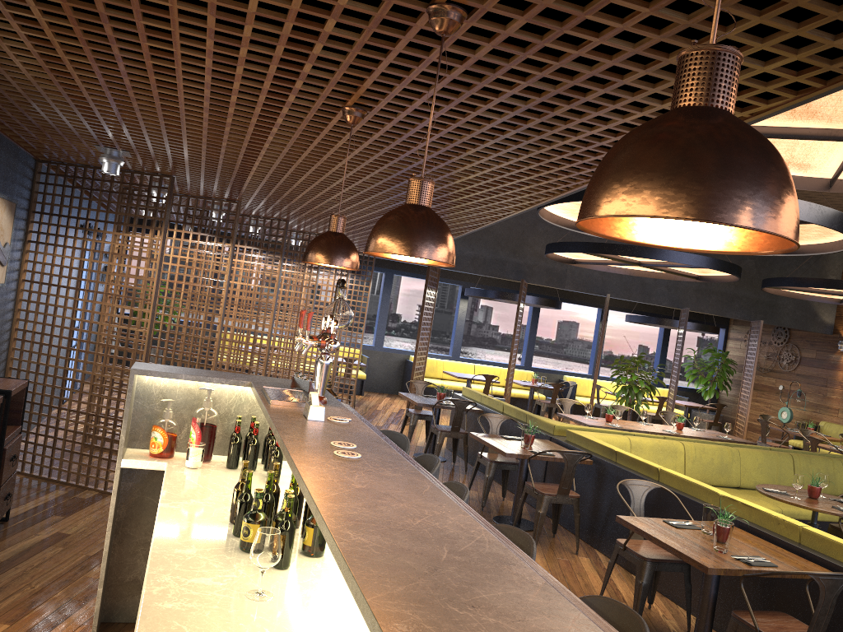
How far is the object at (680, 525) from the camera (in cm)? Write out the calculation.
Opposite edges: (663, 519), (701, 528)
Real span ≈ 25.5 cm
Span in the image = sqrt((701 - 663)^2 + (528 - 519)^2) = 39 px
Focal length ≈ 730 px
Distance = focal length * real span / span in the image = 730 * 25.5 / 39 = 477.3 cm
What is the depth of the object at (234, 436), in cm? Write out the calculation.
Opposite edges: (238, 414), (229, 454)
Real span ≈ 21.8 cm
Span in the image = sqrt((238 - 229)^2 + (454 - 414)^2) = 41 px
Distance = focal length * real span / span in the image = 730 * 21.8 / 41 = 388.1 cm
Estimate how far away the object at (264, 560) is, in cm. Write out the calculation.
Opposite edges: (271, 526), (255, 601)
Real span ≈ 23.9 cm
Span in the image = sqrt((271 - 255)^2 + (601 - 526)^2) = 77 px
Distance = focal length * real span / span in the image = 730 * 23.9 / 77 = 226.6 cm
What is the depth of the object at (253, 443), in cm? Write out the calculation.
Opposite edges: (256, 421), (250, 470)
Real span ≈ 25.7 cm
Span in the image = sqrt((256 - 250)^2 + (470 - 421)^2) = 49 px
Distance = focal length * real span / span in the image = 730 * 25.7 / 49 = 382.9 cm
